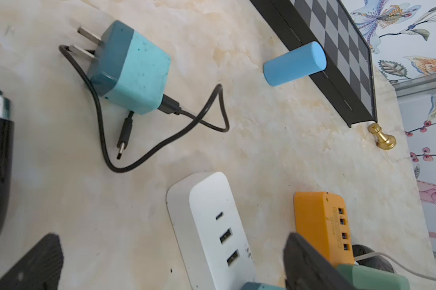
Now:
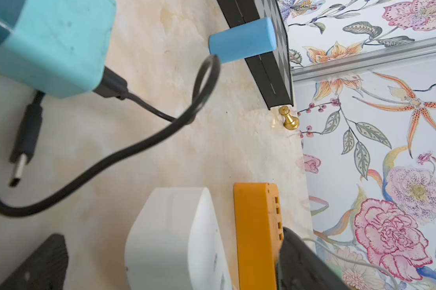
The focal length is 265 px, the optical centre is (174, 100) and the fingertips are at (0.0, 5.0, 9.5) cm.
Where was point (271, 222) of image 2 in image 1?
[330, 229]
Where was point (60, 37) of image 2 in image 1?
[138, 82]
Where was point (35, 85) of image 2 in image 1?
[128, 107]
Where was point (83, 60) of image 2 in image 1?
[150, 92]
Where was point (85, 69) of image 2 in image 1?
[151, 97]
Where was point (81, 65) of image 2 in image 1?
[149, 95]
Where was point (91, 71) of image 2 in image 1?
[154, 98]
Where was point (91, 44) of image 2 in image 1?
[154, 84]
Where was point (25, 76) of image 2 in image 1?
[124, 103]
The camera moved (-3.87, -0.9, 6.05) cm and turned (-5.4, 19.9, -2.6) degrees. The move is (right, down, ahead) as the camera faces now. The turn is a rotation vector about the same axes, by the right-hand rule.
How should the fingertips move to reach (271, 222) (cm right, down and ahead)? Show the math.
Match in image 1: (330, 229)
Lens distortion: small
Corrected for the turn = (330, 229) rotated by (5.4, -19.9, 2.6) degrees = (216, 190)
Parallax in x = 216 - 271 = -55 px
Pixels from centre = 216 - 174 = 42 px
Depth = (focal length × move right - pixels from centre × move ahead) / parallax = (265 × (-3.87) - 42 × 6.05) / (-55) = (-1025.55 - 254.1) / (-55) = -1279.65 / (-55) = 23.3 cm
Right of the camera ≈ 8.5 cm
Down from the camera ≈ 10.1 cm
Offset = (right, down, depth) - fingertips = (8.5, 10.1, 23.3) - (0.0, 5.0, 9.5) = (8.5, 5.1, 13.8) cm
Between the fingers? no
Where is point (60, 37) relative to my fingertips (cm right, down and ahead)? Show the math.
Match in image 1: (138, 82)
Lens distortion: small, but non-square pixels can throw off triangulation
Estimated depth ≈ 8.1 cm
Right of the camera = (x - centre x) × depth / focal length = (60 - 174) × 8.1 / 265 = -3.5 cm
Down from the camera = (y - centre y) × depth / focal length = (37 - 100) × 8.1 / 265 = -1.9 cm
Offset = (right, down, depth) - fingertips = (-3.5, -1.9, 8.1) - (0.0, 5.0, 9.5) = (-3.5, -6.9, -1.4) cm
Between the fingers? no
